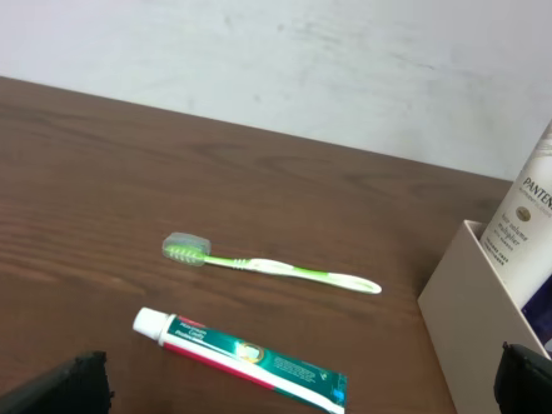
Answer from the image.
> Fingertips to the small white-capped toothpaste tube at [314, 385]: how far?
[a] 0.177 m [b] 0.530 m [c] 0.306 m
[a] 0.177 m
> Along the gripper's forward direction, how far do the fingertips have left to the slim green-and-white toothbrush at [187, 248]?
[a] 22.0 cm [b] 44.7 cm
[a] 22.0 cm
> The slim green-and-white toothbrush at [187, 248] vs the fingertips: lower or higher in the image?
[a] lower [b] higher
[b] higher
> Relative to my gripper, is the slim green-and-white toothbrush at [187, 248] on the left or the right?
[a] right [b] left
[b] left
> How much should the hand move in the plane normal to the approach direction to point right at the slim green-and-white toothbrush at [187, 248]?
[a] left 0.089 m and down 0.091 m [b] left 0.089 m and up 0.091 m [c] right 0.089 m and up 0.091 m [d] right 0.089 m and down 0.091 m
[a] left 0.089 m and down 0.091 m
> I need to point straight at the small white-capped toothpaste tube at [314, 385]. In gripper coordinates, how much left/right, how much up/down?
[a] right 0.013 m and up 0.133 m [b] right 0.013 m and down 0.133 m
[b] right 0.013 m and down 0.133 m
